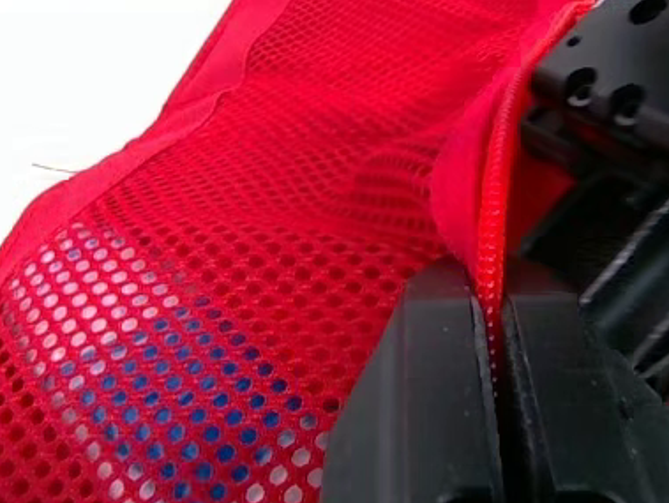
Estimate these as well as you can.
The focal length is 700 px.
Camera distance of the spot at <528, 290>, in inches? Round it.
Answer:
3 inches.
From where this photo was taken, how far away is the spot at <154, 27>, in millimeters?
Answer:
269 millimeters.
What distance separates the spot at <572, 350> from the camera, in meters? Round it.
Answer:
The spot at <572, 350> sits about 0.07 meters away.
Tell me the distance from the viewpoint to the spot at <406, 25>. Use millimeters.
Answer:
It's roughly 219 millimeters from the lens.
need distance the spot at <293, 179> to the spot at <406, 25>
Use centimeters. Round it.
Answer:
Just about 9 centimeters.
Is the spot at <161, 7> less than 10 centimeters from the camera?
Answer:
no
